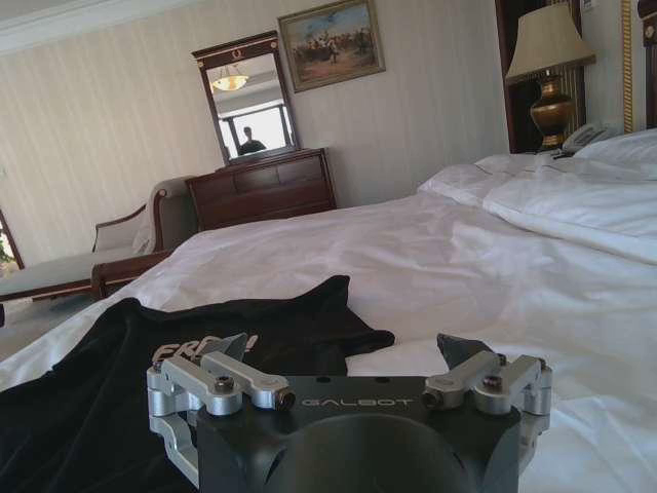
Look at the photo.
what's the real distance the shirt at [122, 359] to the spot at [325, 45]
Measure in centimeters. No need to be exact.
337 cm
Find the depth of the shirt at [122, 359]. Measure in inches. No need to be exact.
24 in
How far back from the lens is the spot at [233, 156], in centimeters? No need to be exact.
364 cm
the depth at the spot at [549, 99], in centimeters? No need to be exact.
219 cm
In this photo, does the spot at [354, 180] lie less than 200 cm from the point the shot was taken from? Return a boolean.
false
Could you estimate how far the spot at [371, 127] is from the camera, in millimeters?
3549 mm
